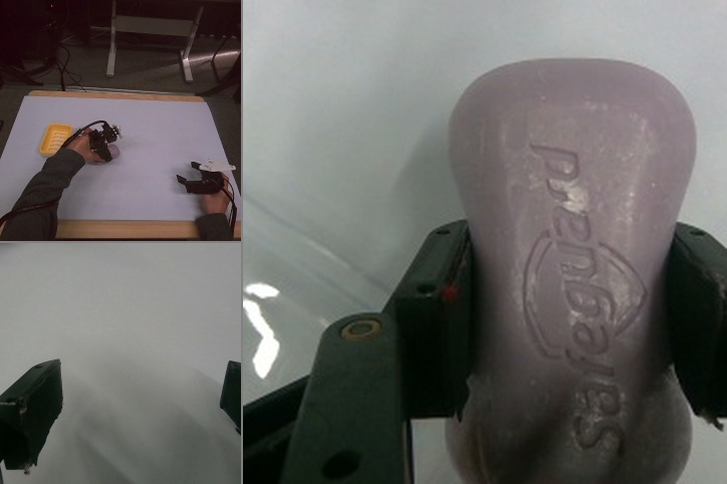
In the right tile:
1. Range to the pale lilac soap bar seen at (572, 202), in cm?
7.0 centimetres
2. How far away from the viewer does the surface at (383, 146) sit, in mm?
137 millimetres
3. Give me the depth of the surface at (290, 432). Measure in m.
0.065 metres
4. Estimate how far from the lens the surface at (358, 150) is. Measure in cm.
13.8 centimetres
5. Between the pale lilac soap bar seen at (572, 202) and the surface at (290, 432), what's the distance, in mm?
54 millimetres
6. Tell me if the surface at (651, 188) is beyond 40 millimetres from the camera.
yep
